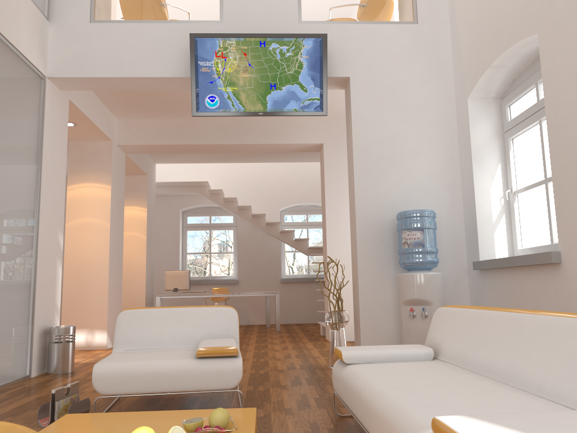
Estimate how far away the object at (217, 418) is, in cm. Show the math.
Endpoints: (208, 418), (229, 418)
Physical size ~ 9.3 cm
Apparent size = 229 - 208 = 21 px
Focal length ~ 500 px
Distance from the camera = focal length * physical size / apparent size = 500 * 9.3 / 21 = 221.4 cm
